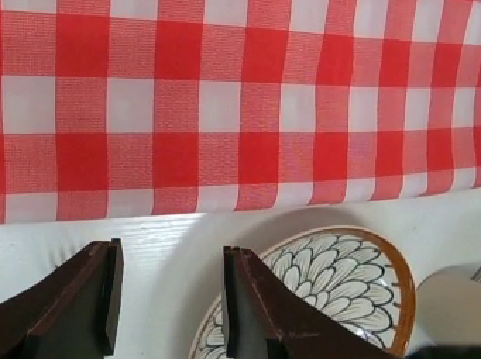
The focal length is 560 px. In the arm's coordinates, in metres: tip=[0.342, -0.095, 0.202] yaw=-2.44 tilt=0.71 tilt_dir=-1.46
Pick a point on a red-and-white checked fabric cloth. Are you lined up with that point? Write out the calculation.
Red-and-white checked fabric cloth: pixel (59, 35)
Where the gripper would land if lowered vertically: (41, 133)
Gap right in the picture ≈ 0.014 m
Gap up in the picture ≈ 0.052 m
Picture right, in the arm's axes = (cos(yaw), sin(yaw)) = (cos(-2.44), sin(-2.44)) = (-0.764, -0.645)
Picture up, in the arm's axes = (-sin(yaw), cos(yaw)) = (0.645, -0.764)
Move = gap right * picture right + gap up * picture up = 0.014 * (-0.764, -0.645) + 0.052 * (0.645, -0.764) = (0.023, -0.049) m
Target = tip + move = (0.342, -0.095) + (0.023, -0.049) = (0.365, -0.144) m
Length of the move = sqrt(0.023^2 + (-0.049)^2) = 0.054 m
Lined up (within 0.02 m)? 0.054 >= 0.02, so no
